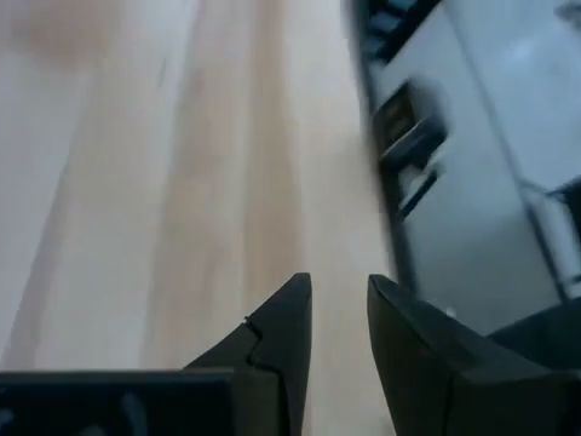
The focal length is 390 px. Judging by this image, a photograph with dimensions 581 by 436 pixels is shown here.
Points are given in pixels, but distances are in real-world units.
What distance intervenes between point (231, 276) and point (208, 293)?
15 millimetres

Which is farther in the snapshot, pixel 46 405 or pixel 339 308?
pixel 339 308

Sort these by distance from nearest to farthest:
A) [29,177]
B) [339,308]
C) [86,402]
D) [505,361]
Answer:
[86,402], [505,361], [29,177], [339,308]

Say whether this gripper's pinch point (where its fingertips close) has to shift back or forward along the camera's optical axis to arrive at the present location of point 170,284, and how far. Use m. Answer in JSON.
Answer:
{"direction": "forward", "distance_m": 0.076}

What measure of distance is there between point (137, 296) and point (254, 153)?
0.11 metres

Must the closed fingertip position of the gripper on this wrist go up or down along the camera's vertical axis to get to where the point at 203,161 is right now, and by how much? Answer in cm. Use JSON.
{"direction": "up", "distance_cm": 5.2}

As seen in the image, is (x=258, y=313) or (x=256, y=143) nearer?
(x=258, y=313)

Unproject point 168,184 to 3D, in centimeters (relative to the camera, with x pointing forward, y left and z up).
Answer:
(20.9, 6.4, 1.7)

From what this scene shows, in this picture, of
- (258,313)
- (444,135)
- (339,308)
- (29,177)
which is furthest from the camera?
(444,135)

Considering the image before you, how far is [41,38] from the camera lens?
21.7 centimetres

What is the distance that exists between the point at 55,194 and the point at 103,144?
0.04 meters

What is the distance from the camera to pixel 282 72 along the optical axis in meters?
0.29

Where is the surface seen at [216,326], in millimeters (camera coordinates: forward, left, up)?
(184, 35, -51)

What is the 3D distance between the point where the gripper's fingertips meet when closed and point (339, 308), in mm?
111

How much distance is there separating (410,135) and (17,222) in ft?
0.71

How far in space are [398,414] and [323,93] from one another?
0.26 meters

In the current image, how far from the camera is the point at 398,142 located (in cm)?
25.6

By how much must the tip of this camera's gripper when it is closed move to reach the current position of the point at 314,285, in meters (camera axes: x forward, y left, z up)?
(0.106, 0.001, -0.017)

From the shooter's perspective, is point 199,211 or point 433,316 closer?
point 433,316

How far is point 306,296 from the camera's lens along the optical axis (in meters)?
0.09

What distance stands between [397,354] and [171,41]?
0.25 meters

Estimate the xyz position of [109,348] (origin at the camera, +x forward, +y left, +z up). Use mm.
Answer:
(162, 74, -53)

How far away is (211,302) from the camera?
7.42 inches

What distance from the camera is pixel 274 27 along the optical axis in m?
0.32

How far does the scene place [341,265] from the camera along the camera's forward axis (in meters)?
0.23

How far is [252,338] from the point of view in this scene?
2.69 inches

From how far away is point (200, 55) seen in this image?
26.5 cm
